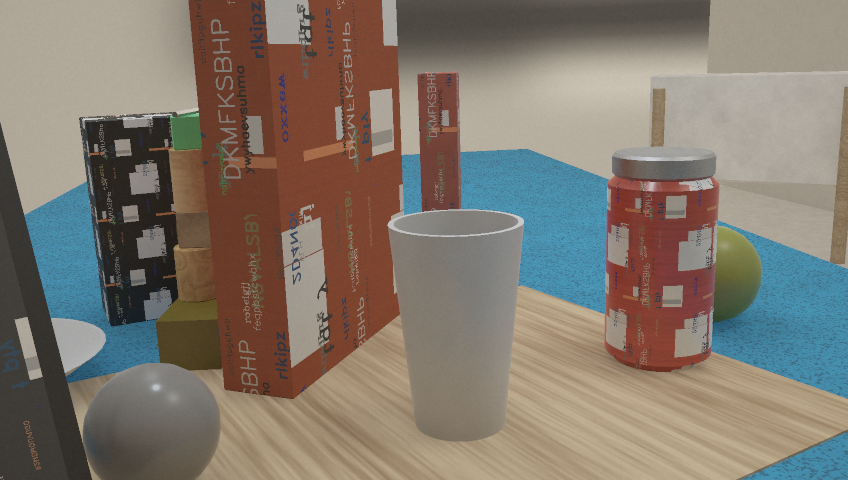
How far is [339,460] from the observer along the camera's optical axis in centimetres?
40.9

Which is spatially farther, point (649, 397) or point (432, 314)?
point (649, 397)

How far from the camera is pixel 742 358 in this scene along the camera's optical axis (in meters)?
0.531

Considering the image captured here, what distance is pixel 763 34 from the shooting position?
4.905 meters

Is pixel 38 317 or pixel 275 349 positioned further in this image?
pixel 275 349

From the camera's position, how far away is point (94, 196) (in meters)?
0.619

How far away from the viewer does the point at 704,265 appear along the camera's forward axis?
19.42 inches

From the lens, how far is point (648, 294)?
495mm

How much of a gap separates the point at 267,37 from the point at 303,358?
0.636ft

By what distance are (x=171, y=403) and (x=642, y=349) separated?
0.292 meters

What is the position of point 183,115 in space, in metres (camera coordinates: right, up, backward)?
(-0.165, 0.085, -0.545)

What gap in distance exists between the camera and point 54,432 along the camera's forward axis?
1.093 feet

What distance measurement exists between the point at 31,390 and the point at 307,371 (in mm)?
192

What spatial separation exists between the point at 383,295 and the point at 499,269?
0.218m

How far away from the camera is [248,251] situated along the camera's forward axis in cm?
47.3

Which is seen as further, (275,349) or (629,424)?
(275,349)

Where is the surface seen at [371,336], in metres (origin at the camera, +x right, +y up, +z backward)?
(-0.039, -0.072, -0.590)
